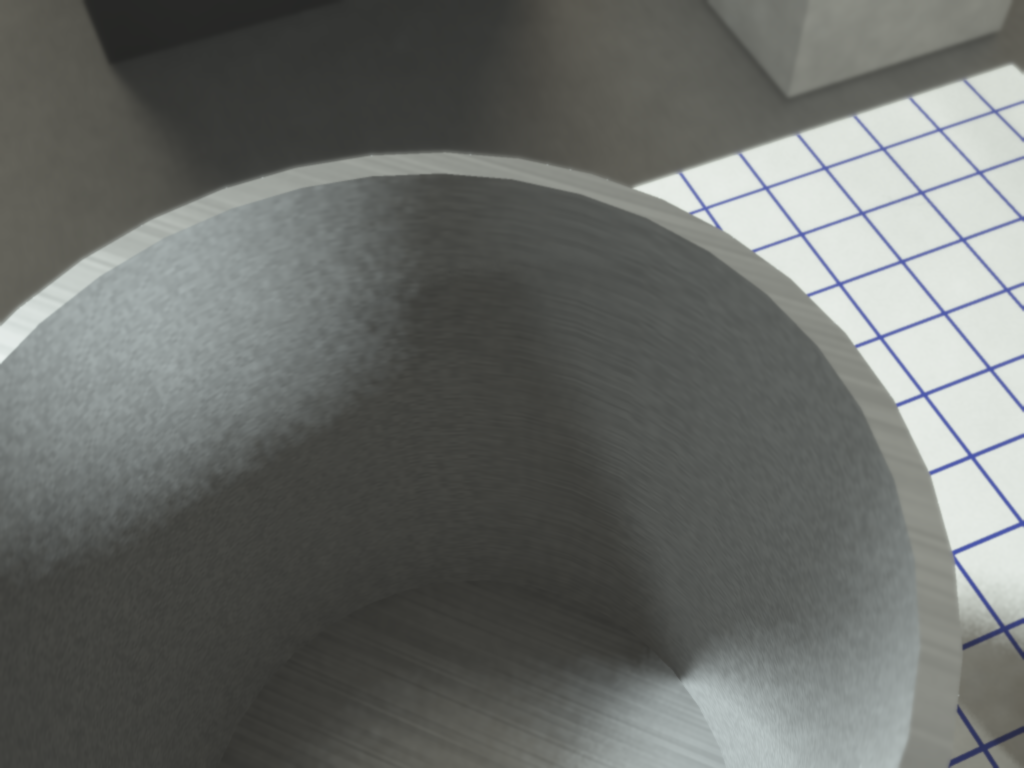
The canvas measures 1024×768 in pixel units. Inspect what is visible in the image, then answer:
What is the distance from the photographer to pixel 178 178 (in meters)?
1.266

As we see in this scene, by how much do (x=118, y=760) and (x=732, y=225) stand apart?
16.2 cm

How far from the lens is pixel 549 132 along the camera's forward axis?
129.0 cm

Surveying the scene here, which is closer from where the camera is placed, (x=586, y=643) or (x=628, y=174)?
(x=586, y=643)

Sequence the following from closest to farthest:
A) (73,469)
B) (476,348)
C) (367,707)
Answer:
(73,469)
(476,348)
(367,707)

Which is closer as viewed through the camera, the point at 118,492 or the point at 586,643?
the point at 118,492

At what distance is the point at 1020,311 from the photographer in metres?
0.224

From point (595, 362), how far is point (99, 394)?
0.178ft

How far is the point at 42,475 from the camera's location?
4.31 inches

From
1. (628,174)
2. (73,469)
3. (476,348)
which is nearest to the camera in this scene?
(73,469)

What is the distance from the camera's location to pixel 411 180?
0.365 feet

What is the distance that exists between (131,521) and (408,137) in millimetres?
1207

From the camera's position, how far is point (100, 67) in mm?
1381

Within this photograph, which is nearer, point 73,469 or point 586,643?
point 73,469

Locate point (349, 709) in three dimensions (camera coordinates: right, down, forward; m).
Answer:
(-0.026, 0.052, 0.177)

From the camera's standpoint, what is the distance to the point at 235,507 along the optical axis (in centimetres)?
14.4

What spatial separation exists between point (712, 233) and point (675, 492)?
0.045 metres

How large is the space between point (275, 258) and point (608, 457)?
0.052 metres

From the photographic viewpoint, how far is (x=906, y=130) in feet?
0.834

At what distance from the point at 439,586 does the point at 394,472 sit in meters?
0.039

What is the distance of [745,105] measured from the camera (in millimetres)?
1306

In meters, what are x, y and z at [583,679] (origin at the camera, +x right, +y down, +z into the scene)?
(0.012, 0.048, 0.179)

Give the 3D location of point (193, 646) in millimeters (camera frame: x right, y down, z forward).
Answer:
(-44, 36, 153)
